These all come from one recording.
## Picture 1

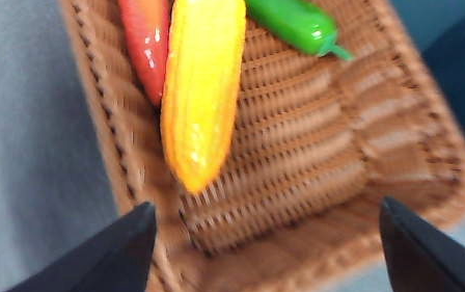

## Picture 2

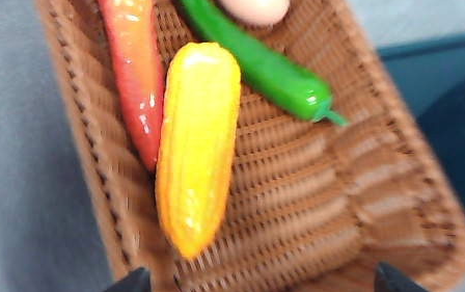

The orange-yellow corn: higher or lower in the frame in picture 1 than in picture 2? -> Higher.
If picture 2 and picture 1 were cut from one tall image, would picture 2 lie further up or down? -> Up.
